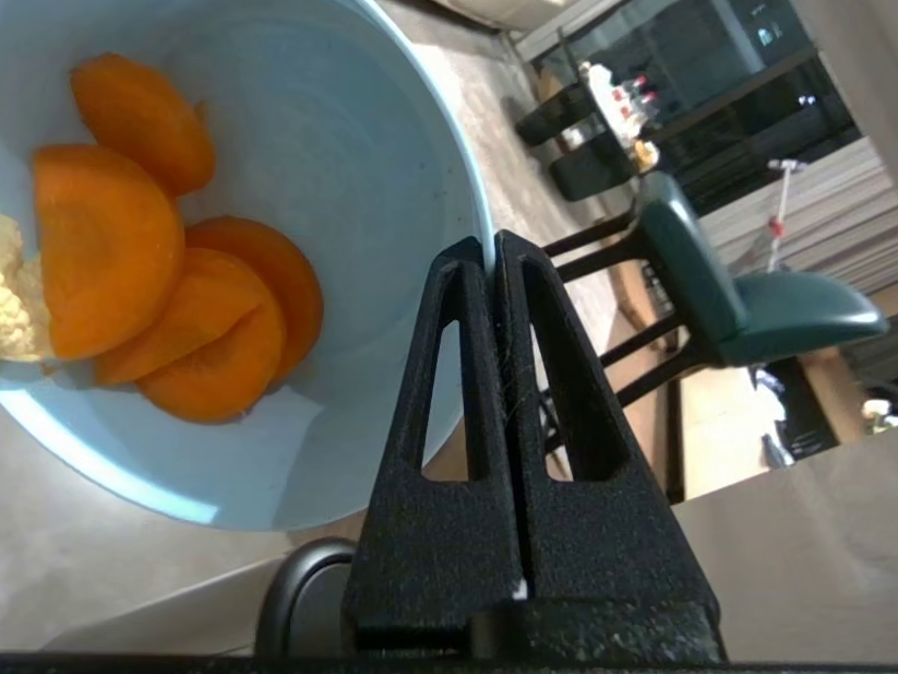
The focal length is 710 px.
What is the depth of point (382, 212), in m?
0.15
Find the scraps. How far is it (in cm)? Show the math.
Location: (158, 251)
Edges: (33, 190), (294, 367)
Size in pixels = sqrt((294 - 33)^2 + (367 - 190)^2) = 315 px
Actual size: about 6.6 cm
Depth = focal length * actual size / size in pixels = 710 * 6.6 / 315 = 14.9 cm
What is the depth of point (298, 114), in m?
0.15
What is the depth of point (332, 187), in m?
0.16
